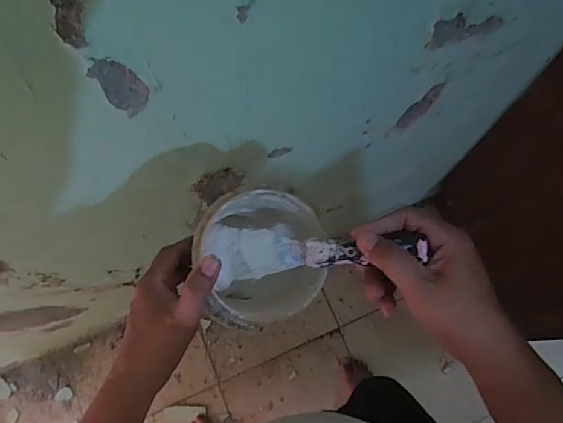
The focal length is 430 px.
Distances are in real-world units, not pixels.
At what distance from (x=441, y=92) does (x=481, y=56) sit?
8.0 centimetres

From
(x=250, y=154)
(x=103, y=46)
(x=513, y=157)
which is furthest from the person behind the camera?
(x=513, y=157)

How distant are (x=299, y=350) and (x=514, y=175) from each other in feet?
2.572

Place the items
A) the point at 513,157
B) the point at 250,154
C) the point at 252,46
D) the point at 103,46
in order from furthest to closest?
the point at 513,157, the point at 250,154, the point at 252,46, the point at 103,46

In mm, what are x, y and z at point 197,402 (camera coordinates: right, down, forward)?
(-252, 571, 1291)

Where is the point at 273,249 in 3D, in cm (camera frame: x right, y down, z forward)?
(-0.7, 3.4, 39.0)

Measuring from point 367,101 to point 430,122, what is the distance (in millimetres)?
252

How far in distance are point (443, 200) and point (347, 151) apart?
70.4 cm

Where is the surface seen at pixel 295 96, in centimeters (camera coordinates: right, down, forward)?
(1.7, -14.8, 55.4)

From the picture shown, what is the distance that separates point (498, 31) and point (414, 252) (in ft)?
1.503

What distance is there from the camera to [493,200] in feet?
3.953

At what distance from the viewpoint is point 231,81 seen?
497mm

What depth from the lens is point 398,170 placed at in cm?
106.0

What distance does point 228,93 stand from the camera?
50.9 cm

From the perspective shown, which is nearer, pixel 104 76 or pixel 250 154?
pixel 104 76

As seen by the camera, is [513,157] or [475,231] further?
[475,231]

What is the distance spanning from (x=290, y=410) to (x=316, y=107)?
0.992 metres

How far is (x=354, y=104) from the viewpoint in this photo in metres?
0.644

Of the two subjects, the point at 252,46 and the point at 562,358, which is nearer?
the point at 252,46

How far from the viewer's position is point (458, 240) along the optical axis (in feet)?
1.049

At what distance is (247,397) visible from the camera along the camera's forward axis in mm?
1294

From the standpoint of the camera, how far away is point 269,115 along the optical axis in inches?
22.71

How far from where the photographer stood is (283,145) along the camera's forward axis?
66.9 centimetres
